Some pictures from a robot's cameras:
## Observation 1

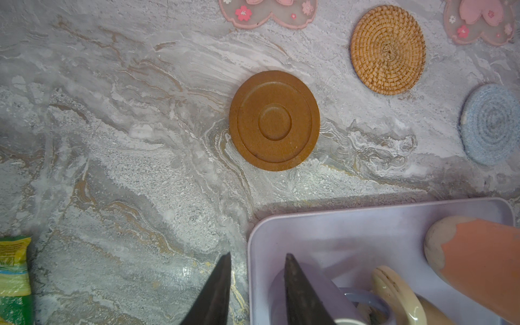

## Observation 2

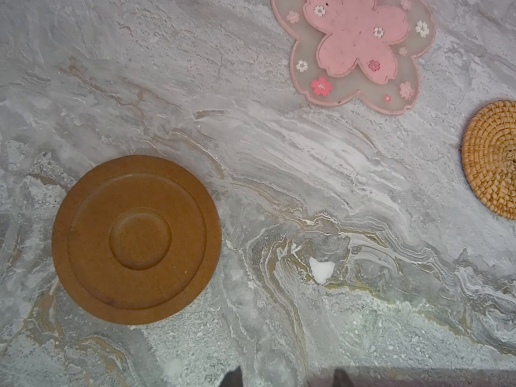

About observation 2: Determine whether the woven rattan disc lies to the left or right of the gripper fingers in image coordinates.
right
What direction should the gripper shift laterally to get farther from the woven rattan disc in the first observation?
left
